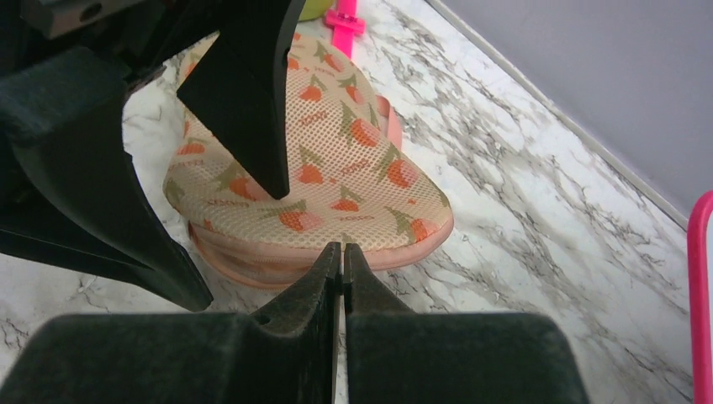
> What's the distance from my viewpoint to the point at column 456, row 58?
about 510 mm
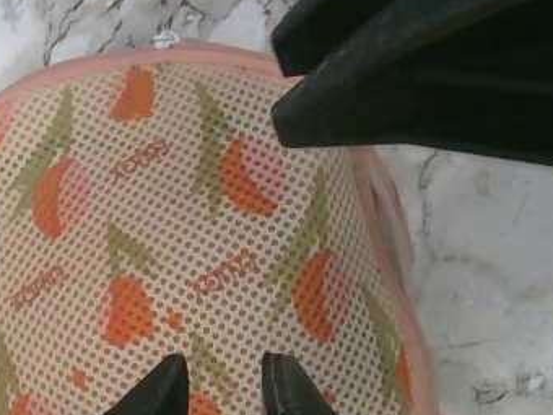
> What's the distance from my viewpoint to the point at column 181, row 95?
about 242 mm
